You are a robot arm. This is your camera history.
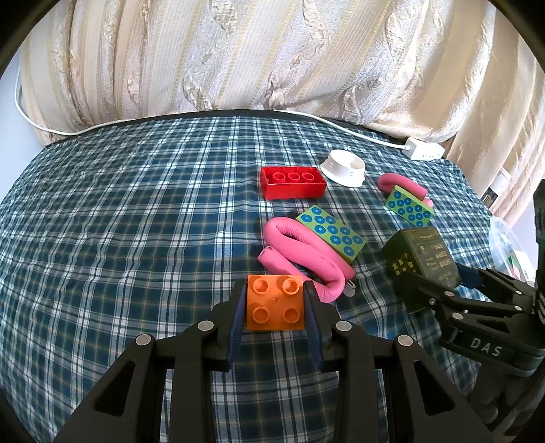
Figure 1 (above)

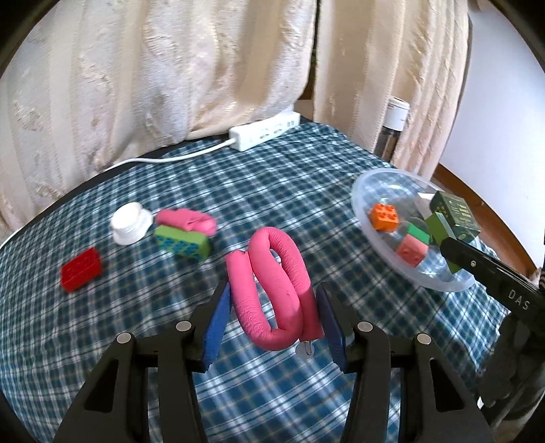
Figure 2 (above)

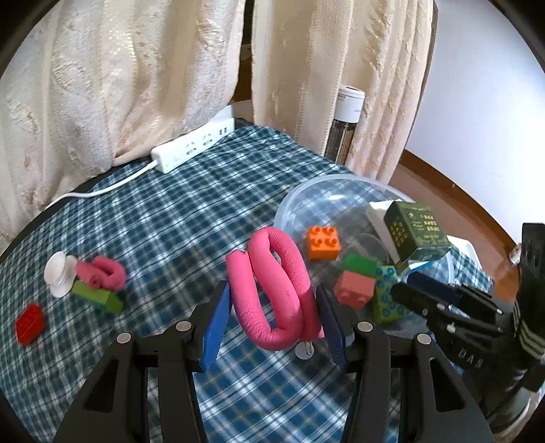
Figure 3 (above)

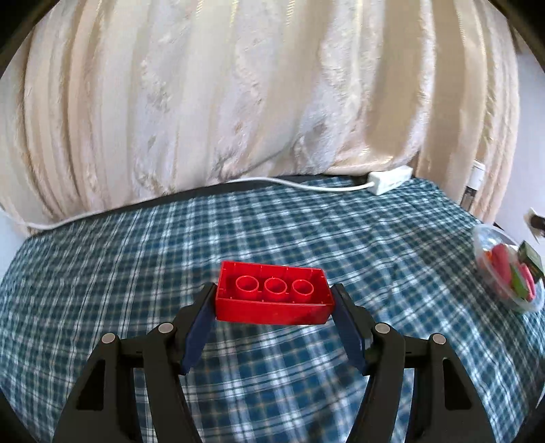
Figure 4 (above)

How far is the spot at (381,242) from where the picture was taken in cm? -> 28.0
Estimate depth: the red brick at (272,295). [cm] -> 10.8
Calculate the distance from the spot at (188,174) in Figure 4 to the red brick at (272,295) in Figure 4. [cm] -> 36.5
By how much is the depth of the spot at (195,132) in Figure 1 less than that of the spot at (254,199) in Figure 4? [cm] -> 7.8
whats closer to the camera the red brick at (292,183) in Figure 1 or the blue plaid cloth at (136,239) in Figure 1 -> blue plaid cloth
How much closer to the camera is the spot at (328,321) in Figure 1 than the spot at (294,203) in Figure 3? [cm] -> 16.8
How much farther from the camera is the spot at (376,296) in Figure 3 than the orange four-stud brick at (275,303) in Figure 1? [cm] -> 7.4
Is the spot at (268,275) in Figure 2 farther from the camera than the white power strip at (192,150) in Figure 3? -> No.
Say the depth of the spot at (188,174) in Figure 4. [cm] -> 39.2
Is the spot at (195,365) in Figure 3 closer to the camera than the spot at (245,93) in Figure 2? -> Yes.
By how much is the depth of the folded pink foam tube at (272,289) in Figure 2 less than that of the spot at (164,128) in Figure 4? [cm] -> 20.7
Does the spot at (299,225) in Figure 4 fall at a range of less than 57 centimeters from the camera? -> Yes.
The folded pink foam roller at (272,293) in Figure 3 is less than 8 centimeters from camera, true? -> No.
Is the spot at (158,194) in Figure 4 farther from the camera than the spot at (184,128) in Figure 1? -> Yes.
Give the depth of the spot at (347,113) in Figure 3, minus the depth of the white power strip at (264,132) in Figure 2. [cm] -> 9.8
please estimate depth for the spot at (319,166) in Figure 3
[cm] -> 34.8
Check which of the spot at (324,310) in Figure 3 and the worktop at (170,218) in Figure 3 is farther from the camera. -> worktop at (170,218) in Figure 3
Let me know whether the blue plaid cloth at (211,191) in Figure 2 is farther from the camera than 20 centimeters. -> Yes.
